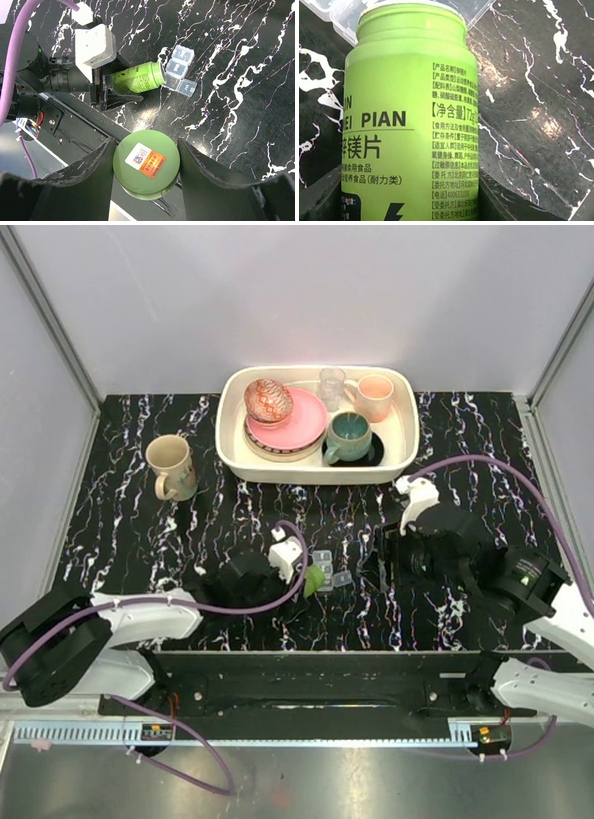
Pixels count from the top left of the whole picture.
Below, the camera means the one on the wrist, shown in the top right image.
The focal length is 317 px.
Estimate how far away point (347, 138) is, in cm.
10.5
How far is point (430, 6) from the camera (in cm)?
10.3
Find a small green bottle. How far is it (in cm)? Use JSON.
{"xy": [408, 150], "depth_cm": 9.3}
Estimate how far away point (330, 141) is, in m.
0.168
